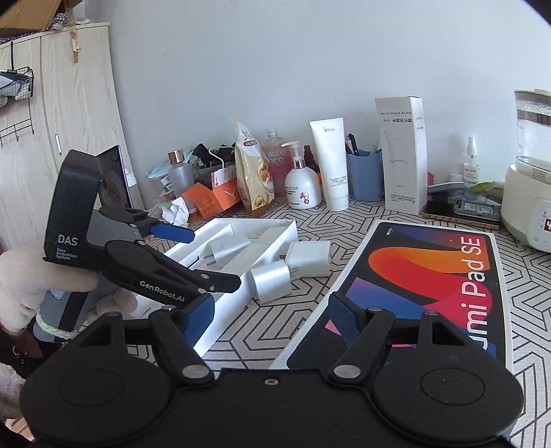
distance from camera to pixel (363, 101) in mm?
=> 479 mm
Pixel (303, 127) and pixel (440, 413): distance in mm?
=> 644 mm
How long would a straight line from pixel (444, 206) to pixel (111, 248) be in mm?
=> 515 mm
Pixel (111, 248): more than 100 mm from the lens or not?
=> Yes
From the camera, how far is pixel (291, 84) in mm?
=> 553 mm
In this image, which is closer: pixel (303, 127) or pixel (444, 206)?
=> Pixel (444, 206)
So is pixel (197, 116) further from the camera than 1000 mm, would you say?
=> No
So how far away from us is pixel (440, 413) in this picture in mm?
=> 35 mm
